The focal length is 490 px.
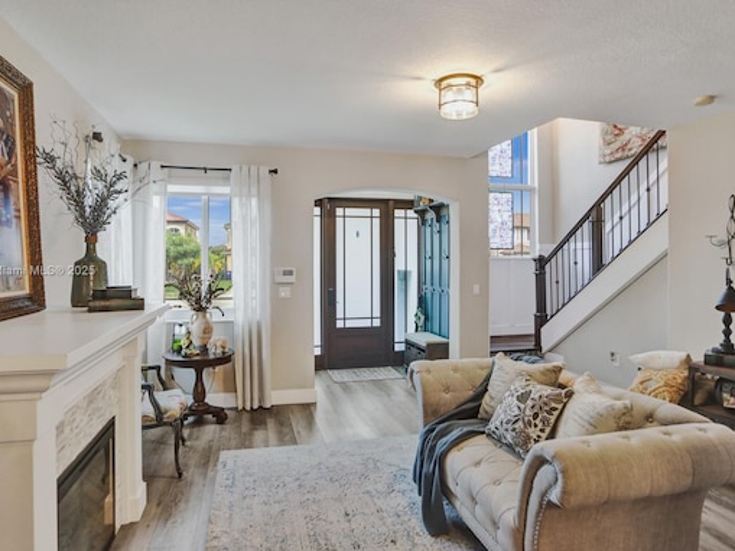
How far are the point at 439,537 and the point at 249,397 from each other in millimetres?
2708

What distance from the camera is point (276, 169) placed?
480 cm

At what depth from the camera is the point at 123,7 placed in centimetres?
219

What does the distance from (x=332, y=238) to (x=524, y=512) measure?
4.87 metres

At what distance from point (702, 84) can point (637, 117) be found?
2.27 feet

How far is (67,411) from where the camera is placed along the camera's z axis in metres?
1.92

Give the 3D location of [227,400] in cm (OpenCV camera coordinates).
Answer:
(-139, 124, 485)

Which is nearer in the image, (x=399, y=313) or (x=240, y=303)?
(x=240, y=303)

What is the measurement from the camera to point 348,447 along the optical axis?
3.78 metres

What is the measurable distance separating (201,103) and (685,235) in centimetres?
396

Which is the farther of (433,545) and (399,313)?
(399,313)

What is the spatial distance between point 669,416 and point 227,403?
389 centimetres

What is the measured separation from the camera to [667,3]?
6.96 feet

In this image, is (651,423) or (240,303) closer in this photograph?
(651,423)

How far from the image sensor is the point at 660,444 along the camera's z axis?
184 centimetres

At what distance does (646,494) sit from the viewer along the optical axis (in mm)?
1768

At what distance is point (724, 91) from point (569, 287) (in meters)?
3.68

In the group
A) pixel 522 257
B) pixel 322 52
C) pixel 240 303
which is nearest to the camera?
pixel 322 52

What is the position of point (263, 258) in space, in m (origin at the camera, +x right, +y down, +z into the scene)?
(-1.00, -0.16, 4.70)

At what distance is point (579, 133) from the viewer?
7.24 metres

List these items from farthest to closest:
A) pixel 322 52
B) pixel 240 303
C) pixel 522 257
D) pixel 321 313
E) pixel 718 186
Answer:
pixel 522 257, pixel 321 313, pixel 240 303, pixel 718 186, pixel 322 52

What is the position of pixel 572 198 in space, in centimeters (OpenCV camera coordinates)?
(317, -120, 749)

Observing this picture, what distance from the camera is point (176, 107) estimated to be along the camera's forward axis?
360 cm
